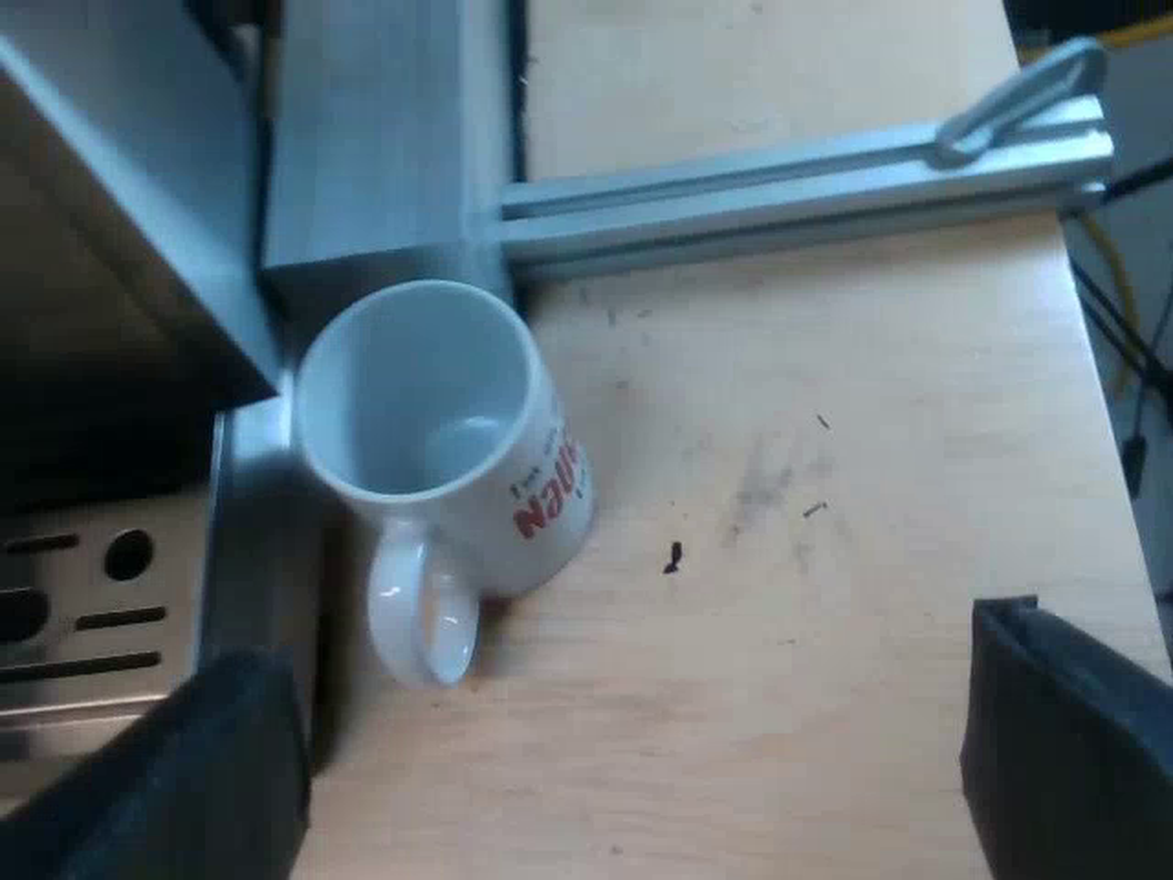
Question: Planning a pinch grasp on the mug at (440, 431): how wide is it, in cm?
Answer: 7.7 centimetres

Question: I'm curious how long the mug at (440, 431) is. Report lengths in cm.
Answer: 11.9 centimetres

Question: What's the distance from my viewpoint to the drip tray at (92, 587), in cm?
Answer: 39.3 centimetres

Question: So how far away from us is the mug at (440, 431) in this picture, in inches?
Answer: 16.9 inches

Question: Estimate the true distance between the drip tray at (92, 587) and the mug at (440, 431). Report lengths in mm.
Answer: 133 millimetres

